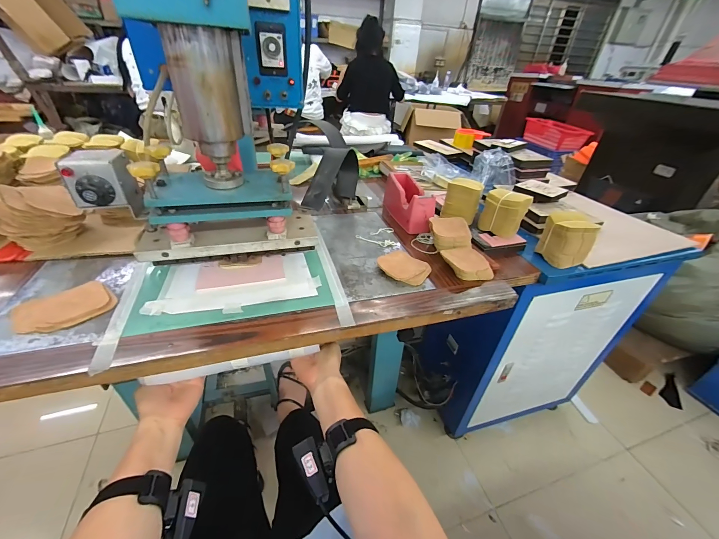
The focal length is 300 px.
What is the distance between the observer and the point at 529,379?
94.1cm

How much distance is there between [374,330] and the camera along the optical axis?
0.508 m

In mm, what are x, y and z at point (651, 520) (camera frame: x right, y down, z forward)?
(966, 829, 1001)

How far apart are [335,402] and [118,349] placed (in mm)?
313

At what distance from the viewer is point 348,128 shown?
2316 mm

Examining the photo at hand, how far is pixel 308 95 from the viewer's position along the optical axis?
2.143 metres

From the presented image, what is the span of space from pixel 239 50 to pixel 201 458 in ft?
2.294

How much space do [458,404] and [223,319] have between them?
0.846 meters

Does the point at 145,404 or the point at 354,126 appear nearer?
the point at 145,404

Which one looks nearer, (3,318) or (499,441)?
(3,318)

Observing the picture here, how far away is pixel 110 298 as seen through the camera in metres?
0.493

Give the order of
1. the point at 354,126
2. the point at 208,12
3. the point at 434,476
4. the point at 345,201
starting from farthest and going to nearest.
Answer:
the point at 354,126 > the point at 434,476 > the point at 345,201 > the point at 208,12

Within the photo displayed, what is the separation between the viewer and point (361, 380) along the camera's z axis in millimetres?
1281

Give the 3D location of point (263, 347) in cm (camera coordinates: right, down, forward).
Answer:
(-14.5, 11.8, 45.8)

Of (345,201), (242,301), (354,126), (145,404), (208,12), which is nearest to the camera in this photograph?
(208,12)

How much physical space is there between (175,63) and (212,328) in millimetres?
369

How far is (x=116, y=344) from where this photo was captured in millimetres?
429

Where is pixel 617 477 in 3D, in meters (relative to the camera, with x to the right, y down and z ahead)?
(0.911, 0.735, 1.069)

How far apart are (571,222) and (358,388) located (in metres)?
0.976

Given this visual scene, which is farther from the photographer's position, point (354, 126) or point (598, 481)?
point (354, 126)

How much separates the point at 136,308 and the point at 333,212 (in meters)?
0.504

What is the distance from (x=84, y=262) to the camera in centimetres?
56.8

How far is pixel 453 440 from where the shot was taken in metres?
1.097
